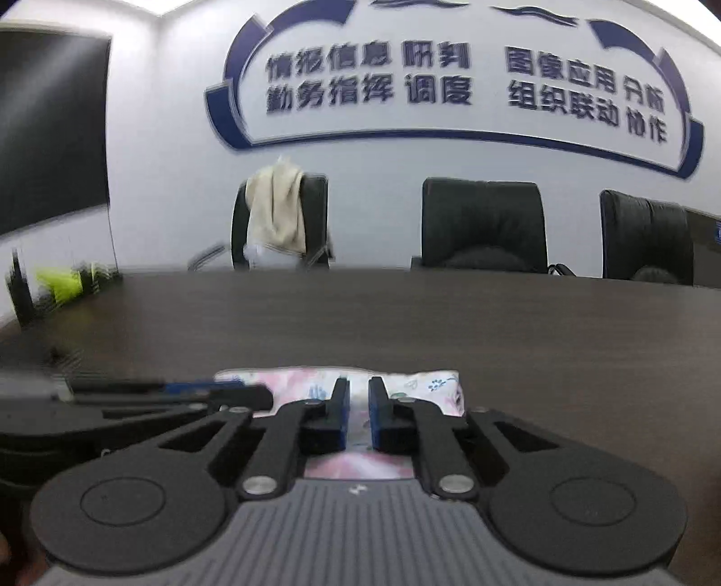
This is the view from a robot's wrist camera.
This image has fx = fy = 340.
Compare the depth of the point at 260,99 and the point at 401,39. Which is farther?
the point at 260,99
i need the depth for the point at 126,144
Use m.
1.79 m
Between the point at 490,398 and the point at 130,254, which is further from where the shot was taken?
the point at 130,254
